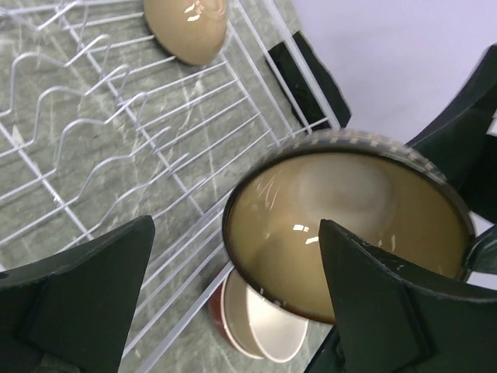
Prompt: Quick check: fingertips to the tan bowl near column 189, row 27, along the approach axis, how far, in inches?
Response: Around 11.7 in.

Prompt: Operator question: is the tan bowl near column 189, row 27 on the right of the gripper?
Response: No.

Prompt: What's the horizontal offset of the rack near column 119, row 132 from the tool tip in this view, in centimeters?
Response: Left: 13.8 cm.

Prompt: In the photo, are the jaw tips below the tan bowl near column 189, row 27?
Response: Yes.

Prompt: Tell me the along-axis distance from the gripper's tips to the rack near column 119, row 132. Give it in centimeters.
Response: Around 17.9 cm.

